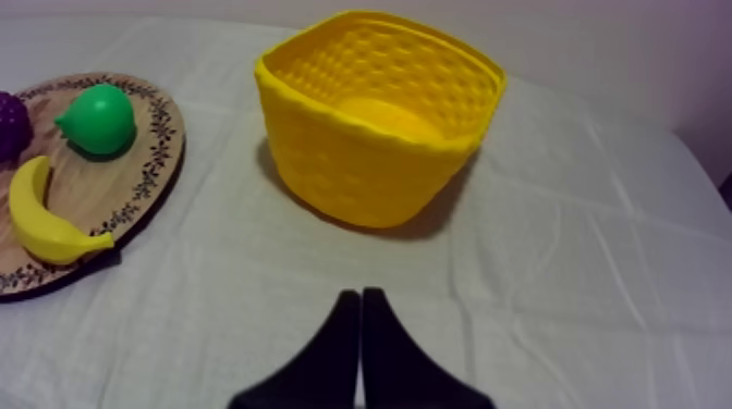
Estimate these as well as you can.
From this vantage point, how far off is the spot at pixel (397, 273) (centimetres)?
The camera is 31.9 centimetres from the spot at pixel (397, 273).

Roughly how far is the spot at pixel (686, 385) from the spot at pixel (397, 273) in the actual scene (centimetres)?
Close to 29.6 centimetres.

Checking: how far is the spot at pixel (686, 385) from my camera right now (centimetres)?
The camera is 28.9 centimetres from the spot at pixel (686, 385).

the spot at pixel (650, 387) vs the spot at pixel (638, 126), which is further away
The more distant is the spot at pixel (638, 126).

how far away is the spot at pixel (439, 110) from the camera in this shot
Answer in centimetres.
Maybe 45.0 centimetres.

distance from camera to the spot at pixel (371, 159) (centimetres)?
Around 27.9 centimetres.

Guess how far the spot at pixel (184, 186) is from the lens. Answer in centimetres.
Roughly 33.2 centimetres from the viewpoint.

